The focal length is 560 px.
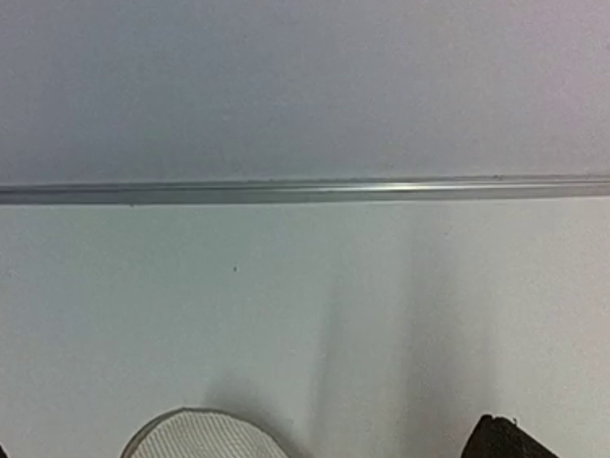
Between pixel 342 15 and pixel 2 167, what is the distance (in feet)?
1.87

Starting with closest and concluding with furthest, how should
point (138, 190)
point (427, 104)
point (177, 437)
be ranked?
point (177, 437), point (427, 104), point (138, 190)

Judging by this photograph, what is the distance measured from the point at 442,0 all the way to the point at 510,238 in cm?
25.7

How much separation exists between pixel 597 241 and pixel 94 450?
1.813 ft

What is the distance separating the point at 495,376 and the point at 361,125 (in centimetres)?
31.6

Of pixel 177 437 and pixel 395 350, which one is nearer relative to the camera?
pixel 177 437

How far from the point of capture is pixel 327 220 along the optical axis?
631 millimetres

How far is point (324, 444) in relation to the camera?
458 mm

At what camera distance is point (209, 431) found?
0.38 m

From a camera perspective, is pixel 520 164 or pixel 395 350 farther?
pixel 520 164

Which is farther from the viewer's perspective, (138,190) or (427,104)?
(138,190)

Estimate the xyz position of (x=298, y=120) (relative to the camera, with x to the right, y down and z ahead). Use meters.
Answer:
(-0.007, -0.125, 0.637)

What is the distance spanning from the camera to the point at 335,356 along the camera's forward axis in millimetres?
515

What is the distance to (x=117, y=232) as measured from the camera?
26.19 inches

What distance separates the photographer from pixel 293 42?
56.2cm

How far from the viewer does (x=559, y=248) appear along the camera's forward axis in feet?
1.82

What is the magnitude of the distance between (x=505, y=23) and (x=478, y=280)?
259 mm

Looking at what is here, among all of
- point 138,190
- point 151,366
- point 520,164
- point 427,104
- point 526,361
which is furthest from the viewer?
point 138,190

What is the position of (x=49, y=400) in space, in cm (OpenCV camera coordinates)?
(-25.8, 18.2, 51.4)

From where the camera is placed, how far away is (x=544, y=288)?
1.727 feet

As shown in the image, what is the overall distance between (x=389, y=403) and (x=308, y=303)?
0.14 m

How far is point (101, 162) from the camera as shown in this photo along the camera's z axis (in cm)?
73.1

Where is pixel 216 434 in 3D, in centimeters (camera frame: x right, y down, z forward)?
(-6.1, 15.0, 38.2)
